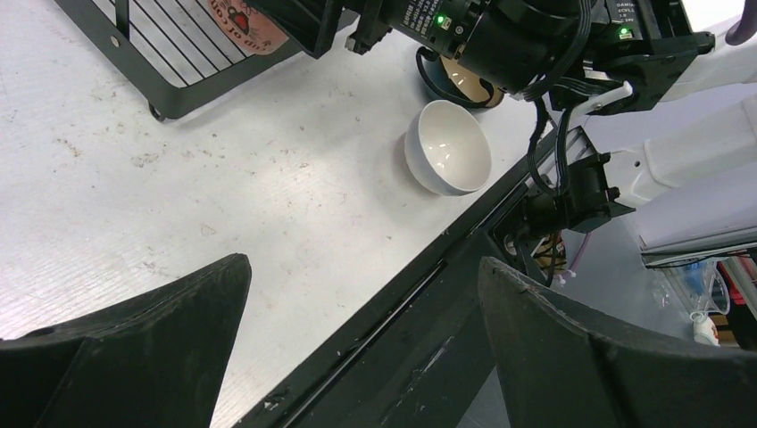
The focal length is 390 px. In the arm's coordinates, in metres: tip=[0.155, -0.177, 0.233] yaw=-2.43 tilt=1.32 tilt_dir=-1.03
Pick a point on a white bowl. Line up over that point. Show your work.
White bowl: pixel (448, 153)
Going straight down, the gripper lands at: (226, 320)
Gap right in the picture: about 0.241 m
Gap up in the picture: about 0.228 m
Picture right, in the arm's axes = (cos(yaw), sin(yaw)) = (cos(-2.43), sin(-2.43)) = (-0.757, -0.653)
Picture up, in the arm's axes = (-sin(yaw), cos(yaw)) = (0.653, -0.757)
Move = gap right * picture right + gap up * picture up = 0.241 * (-0.757, -0.653) + 0.228 * (0.653, -0.757) = (-0.034, -0.330) m
Target = tip + move = (0.155, -0.177) + (-0.034, -0.330) = (0.121, -0.507) m
Length of the move = sqrt((-0.034)^2 + (-0.330)^2) = 0.332 m
Lined up before moving (within 0.02 m)? 0.332 >= 0.02, so no
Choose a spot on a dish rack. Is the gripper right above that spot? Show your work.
Dish rack: pixel (162, 39)
Going straight down, the gripper lands at: (226, 320)
Gap right in the picture: about -0.099 m
Gap up in the picture: about 0.256 m
Picture right, in the arm's axes = (cos(yaw), sin(yaw)) = (cos(-2.43), sin(-2.43)) = (-0.757, -0.653)
Picture up, in the arm's axes = (-sin(yaw), cos(yaw)) = (0.653, -0.757)
Move = gap right * picture right + gap up * picture up = -0.099 * (-0.757, -0.653) + 0.256 * (0.653, -0.757) = (0.242, -0.129) m
Target = tip + move = (0.155, -0.177) + (0.242, -0.129) = (0.397, -0.306) m
Length of the move = sqrt(0.242^2 + (-0.129)^2) = 0.274 m
Lined up (within 0.02 m)? 0.274 >= 0.02, so no
